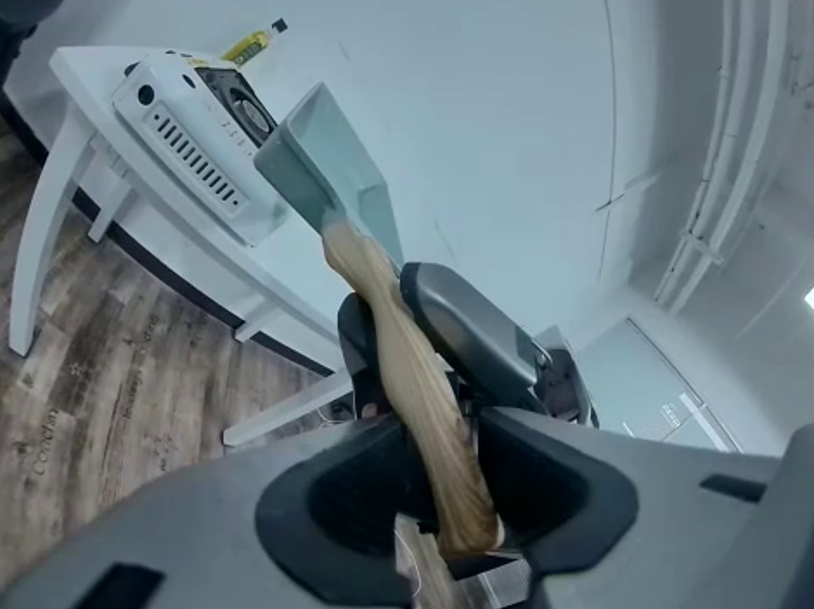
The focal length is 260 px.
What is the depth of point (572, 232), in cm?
158.2
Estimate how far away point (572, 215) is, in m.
1.473
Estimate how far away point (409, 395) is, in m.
0.096
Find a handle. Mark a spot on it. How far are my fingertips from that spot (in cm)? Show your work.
Where the fingertips would meet: pixel (455, 408), depth ~ 11.0 cm
Handle: pixel (409, 383), depth ~ 9.7 cm
Ahead = object depth - fingertip depth = 9.7 - 11.0 = -1.3 cm
Right of the fingertips ~ -1.9 cm
Down from the fingertips ~ -1.7 cm
Straight-line distance = sqrt(ahead**2 + right**2 + down**2) = sqrt((-1.3)**2 + (-1.9)**2 + (-1.7)**2) = 2.9 cm
